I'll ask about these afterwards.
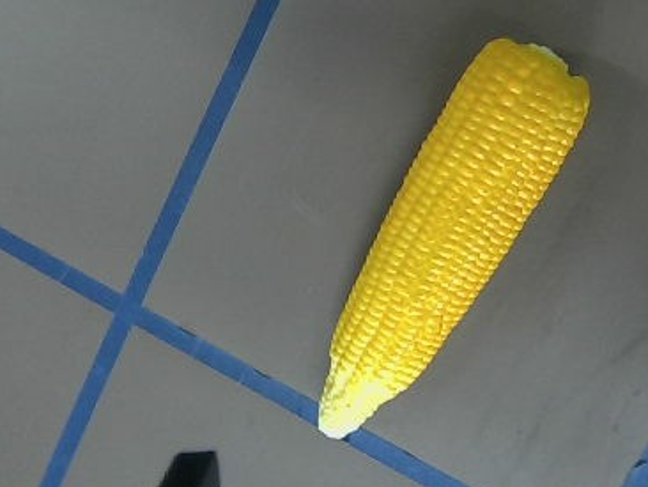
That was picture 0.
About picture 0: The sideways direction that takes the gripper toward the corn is right.
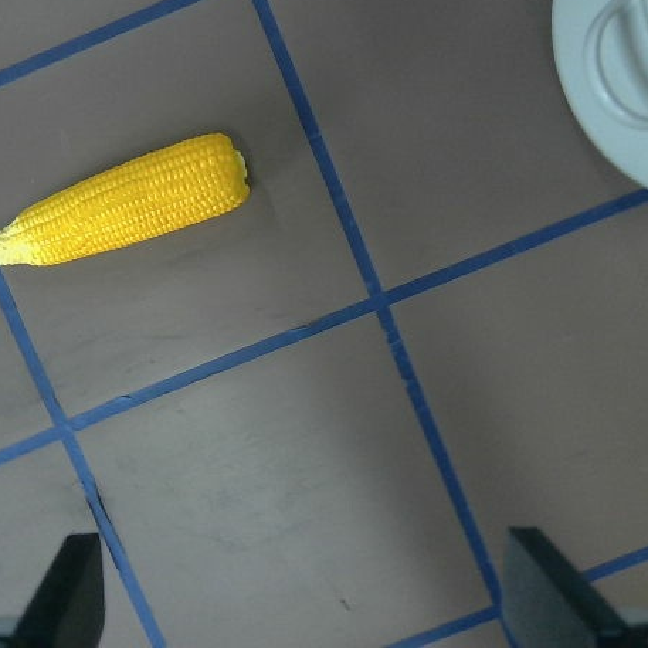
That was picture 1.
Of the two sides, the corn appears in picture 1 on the left.
